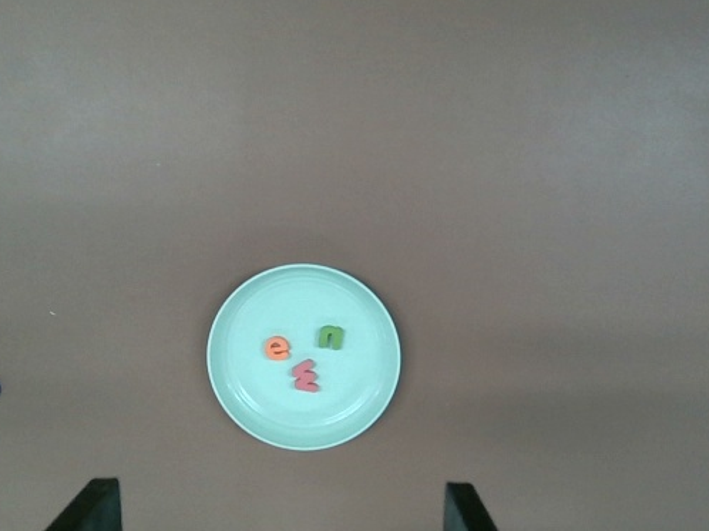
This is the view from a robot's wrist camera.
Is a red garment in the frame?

No.

Depth of the spot at (496, 380) from the viewer (cm)? Round it. Number only.

59

Give the pixel coordinates of a green plate.

(238, 379)

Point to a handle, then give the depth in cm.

Not in frame.

